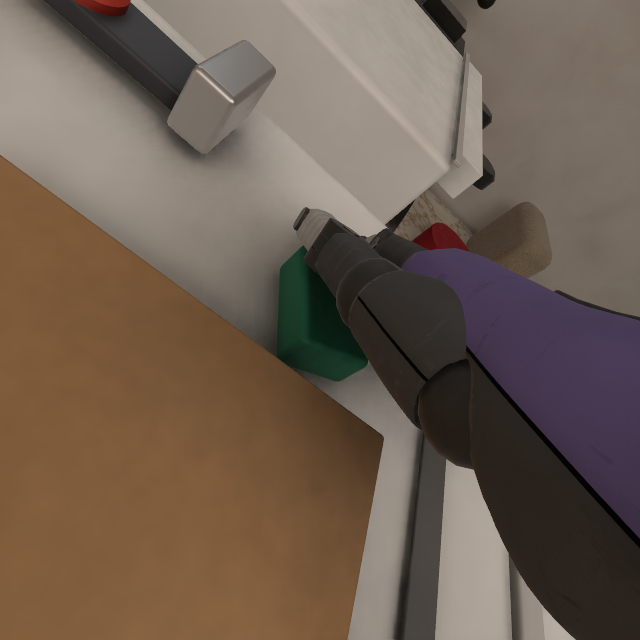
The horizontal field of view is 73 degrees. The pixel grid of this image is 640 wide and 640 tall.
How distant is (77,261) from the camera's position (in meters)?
0.097

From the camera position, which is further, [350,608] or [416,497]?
[416,497]

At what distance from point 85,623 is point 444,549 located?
14.1 cm

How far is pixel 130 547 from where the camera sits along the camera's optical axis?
0.079 metres

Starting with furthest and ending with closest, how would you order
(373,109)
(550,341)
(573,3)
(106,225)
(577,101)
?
(577,101) > (573,3) > (373,109) > (106,225) > (550,341)

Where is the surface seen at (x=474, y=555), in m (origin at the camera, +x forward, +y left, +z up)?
(0.182, -0.065, -0.099)

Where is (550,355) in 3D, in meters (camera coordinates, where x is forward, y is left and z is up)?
(0.066, -0.035, -0.005)

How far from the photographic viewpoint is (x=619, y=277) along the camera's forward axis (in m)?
2.808

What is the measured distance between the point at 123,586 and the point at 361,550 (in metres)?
0.057

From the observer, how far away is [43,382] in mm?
82

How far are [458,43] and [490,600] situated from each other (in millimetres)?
2228

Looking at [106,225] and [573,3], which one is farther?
[573,3]

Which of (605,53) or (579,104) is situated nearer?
(605,53)

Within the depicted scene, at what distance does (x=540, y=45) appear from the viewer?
2118 mm

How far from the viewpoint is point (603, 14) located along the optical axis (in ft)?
6.505

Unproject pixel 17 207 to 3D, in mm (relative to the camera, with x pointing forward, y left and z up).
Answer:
(95, 66, 25)

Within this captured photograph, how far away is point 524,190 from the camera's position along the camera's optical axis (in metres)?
2.598

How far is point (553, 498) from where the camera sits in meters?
0.056

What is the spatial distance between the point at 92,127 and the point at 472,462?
0.556ft

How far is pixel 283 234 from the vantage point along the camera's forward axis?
0.201m

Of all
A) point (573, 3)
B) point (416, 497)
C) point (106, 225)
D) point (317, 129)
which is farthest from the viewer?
point (573, 3)

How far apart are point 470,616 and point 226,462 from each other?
0.131 metres

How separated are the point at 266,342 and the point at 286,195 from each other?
8.8 centimetres
